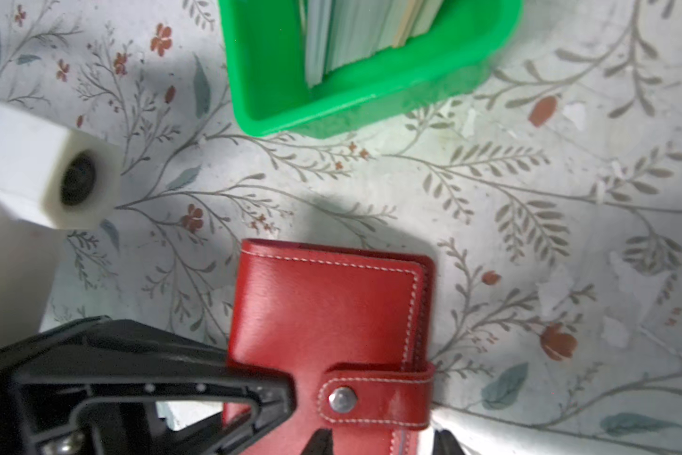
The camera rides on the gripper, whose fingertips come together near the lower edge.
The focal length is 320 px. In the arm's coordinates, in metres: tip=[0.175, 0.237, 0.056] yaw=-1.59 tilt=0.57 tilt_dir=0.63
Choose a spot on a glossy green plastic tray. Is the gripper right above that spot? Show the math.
Glossy green plastic tray: pixel (312, 114)
Going straight down, the gripper lands at: (405, 409)
Gap right in the image ≈ -0.023 m
Gap up in the image ≈ 0.097 m
Image right, in the arm's axes = (cos(yaw), sin(yaw)) = (cos(-1.59), sin(-1.59)) = (-0.019, -1.000)
Image up, in the arm's axes = (-sin(yaw), cos(yaw)) = (1.000, -0.019)
Move = gap right × image right + gap up × image up = -0.023 × (-0.019, -1.000) + 0.097 × (1.000, -0.019) = (0.097, 0.021) m
New position = tip + move = (0.175, 0.237) + (0.097, 0.021) = (0.272, 0.258) m
Distance to move = √(0.097² + 0.021²) = 0.099 m
Lined up (within 0.02 m)? 0.099 ≥ 0.02, so no
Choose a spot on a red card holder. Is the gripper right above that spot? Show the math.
Red card holder: pixel (331, 309)
Going straight down, the gripper lands at: (405, 409)
Gap right in the image ≈ -0.027 m
Gap up in the image ≈ 0.034 m
Image right, in the arm's axes = (cos(yaw), sin(yaw)) = (cos(-1.59), sin(-1.59)) = (-0.019, -1.000)
Image up, in the arm's axes = (-sin(yaw), cos(yaw)) = (1.000, -0.019)
Move = gap right × image right + gap up × image up = -0.027 × (-0.019, -1.000) + 0.034 × (1.000, -0.019) = (0.035, 0.026) m
New position = tip + move = (0.175, 0.237) + (0.035, 0.026) = (0.210, 0.263) m
Distance to move = √(0.035² + 0.026²) = 0.044 m
Lined up (within 0.02 m)? 0.044 ≥ 0.02, so no
